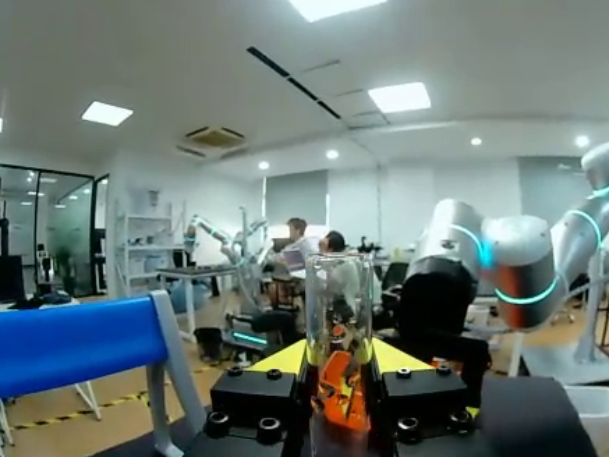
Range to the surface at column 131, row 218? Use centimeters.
393.0

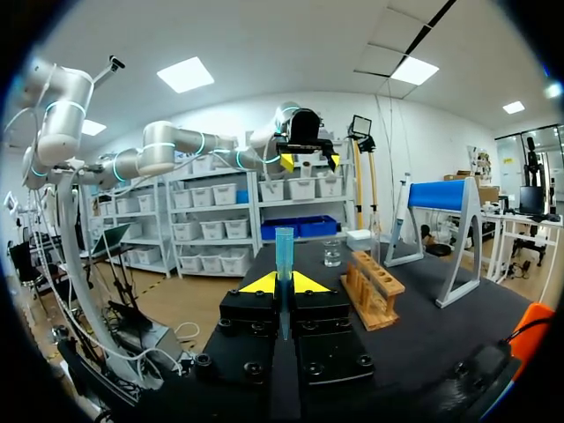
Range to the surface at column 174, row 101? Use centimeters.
220.4

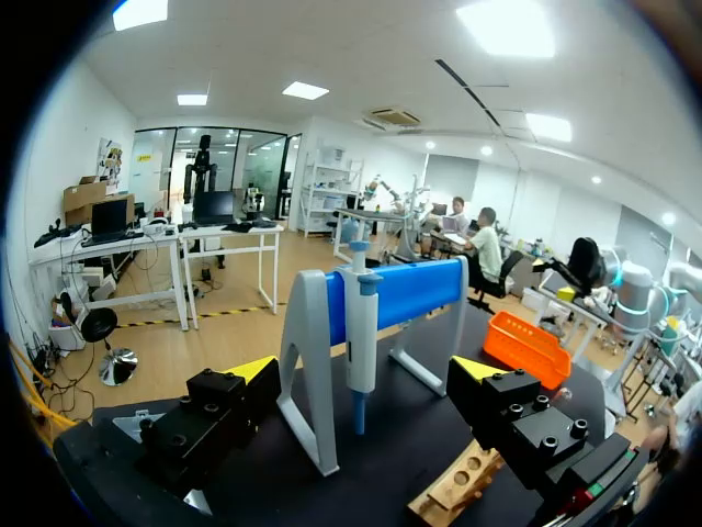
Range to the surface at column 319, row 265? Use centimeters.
313.0

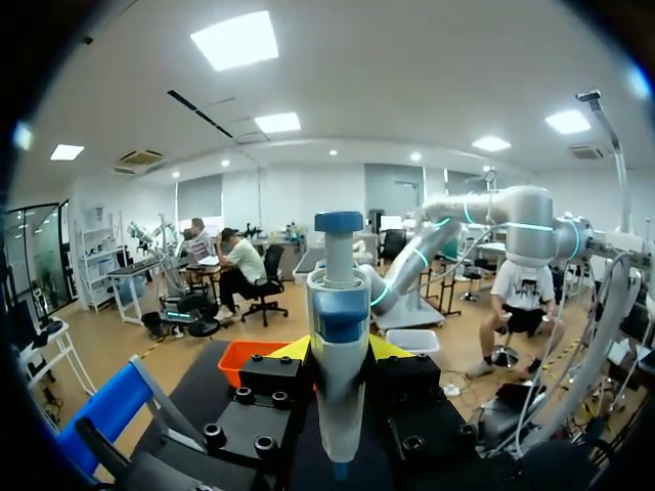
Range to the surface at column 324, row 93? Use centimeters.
195.2

